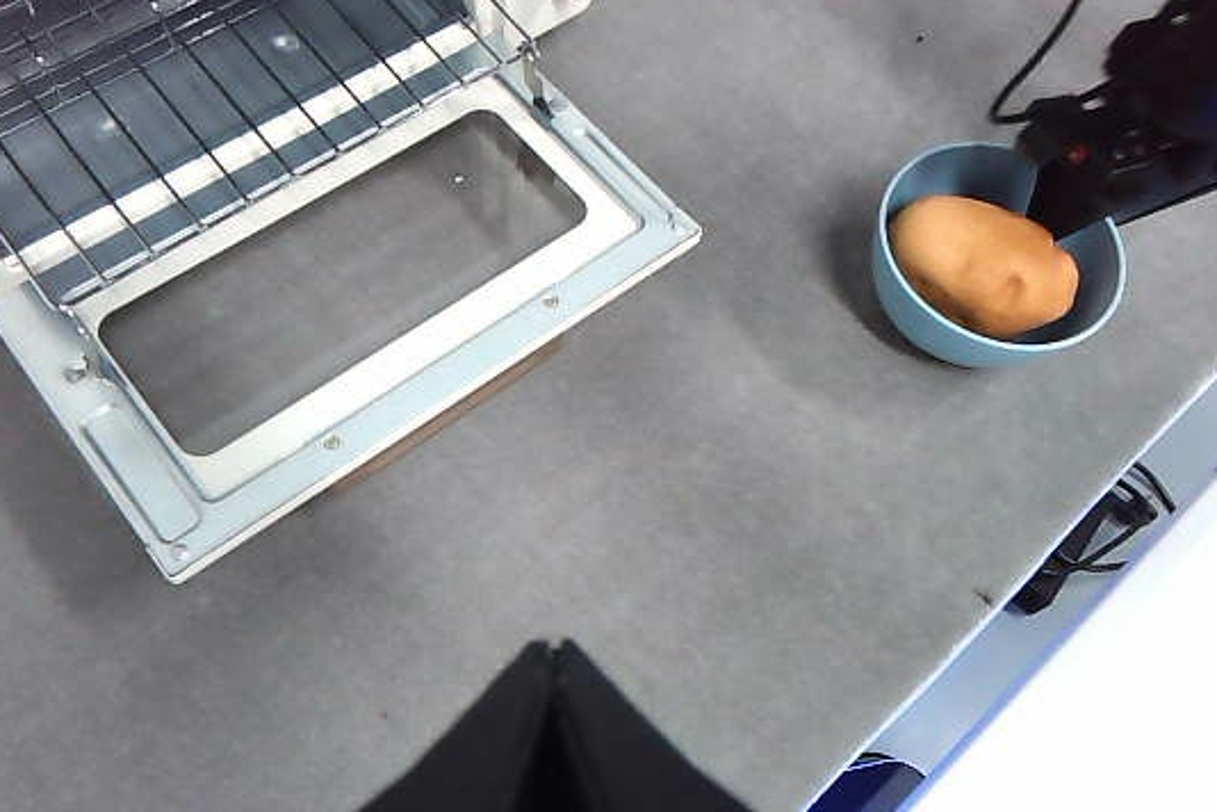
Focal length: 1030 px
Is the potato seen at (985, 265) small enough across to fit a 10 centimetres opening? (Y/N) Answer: Y
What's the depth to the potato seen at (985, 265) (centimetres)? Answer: ~48.8 centimetres
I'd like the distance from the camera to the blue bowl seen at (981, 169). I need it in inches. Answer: ~20.8 inches
